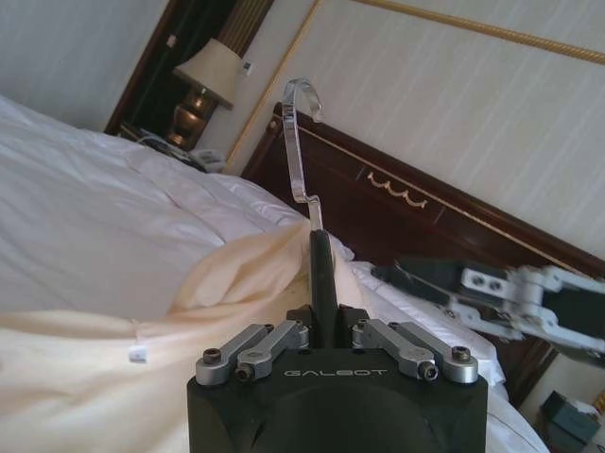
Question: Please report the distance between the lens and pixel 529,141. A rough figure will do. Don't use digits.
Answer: One hundred seventy-one centimetres.

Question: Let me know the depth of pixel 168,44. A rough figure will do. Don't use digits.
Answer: Three hundred thirty-two centimetres.

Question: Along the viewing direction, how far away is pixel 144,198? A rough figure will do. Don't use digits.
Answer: One hundred two centimetres.

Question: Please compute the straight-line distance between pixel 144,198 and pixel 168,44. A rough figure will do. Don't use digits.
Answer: Two hundred ninety-one centimetres.

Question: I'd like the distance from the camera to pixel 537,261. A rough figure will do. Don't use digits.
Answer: One hundred fifty-eight centimetres.

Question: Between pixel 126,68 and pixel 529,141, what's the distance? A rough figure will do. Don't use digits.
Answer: Three hundred twenty-five centimetres.

